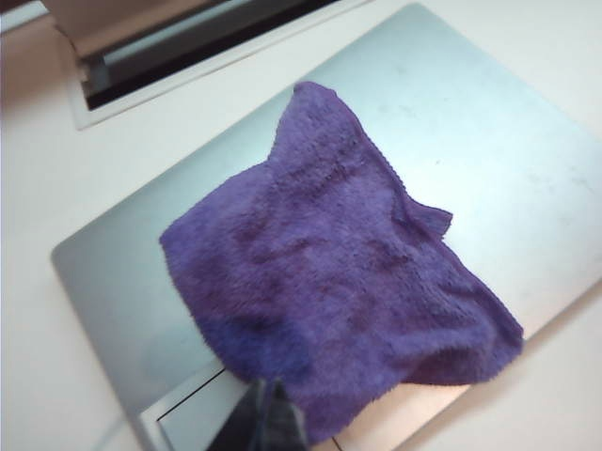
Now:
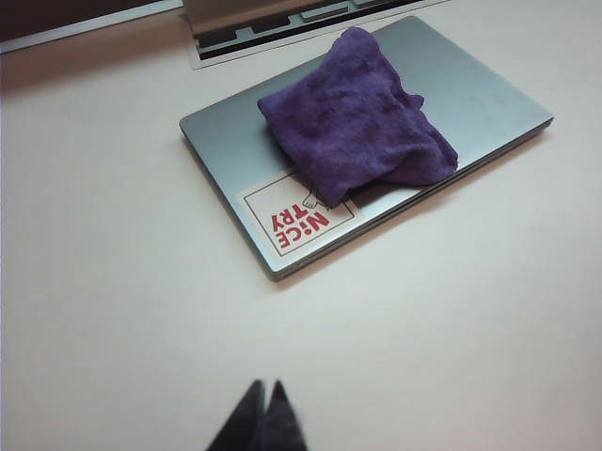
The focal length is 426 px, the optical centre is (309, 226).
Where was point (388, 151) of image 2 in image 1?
[398, 349]
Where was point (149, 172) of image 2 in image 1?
[18, 343]
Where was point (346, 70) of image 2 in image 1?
[305, 192]
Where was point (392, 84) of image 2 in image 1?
[393, 199]
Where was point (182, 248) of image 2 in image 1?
out of view
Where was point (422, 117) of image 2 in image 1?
[453, 262]
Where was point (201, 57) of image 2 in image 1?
[90, 105]
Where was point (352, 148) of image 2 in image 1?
[329, 364]
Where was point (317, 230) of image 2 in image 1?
out of view
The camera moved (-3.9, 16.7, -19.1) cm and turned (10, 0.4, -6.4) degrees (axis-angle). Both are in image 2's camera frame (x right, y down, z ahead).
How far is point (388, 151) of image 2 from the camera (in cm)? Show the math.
Same point in image 1: (398, 349)
Lens distortion: small
Without the rotation = (398, 349) rotated by (-10, -0.4, 6.4) degrees = (382, 444)
Disparity in y = 444 - 151 = 293 px
Pixels from centre = 444 - 226 = 218 px
Depth = (focal length * move down - pixels from centre * move ahead) / disparity = (426 * 16.7 - 218 * (-19.1)) / 293 = (7114.2 - (-4163.8)) / 293 = 11278 / 293 = 38.5 cm
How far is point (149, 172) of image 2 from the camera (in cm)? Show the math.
Same point in image 1: (18, 343)
Lens distortion: small
Without the rotation = (18, 343) rotated by (-10, -0.4, 6.4) degrees = (-20, 392)
Disparity in y = 392 - 172 = 220 px
Pixels from centre = 392 - 226 = 166 px
Depth = (focal length * move down - pixels from centre * move ahead) / disparity = (426 * 16.7 - 166 * (-19.1)) / 220 = (7114.2 - (-3170.6)) / 220 = 10284.8 / 220 = 46.7 cm
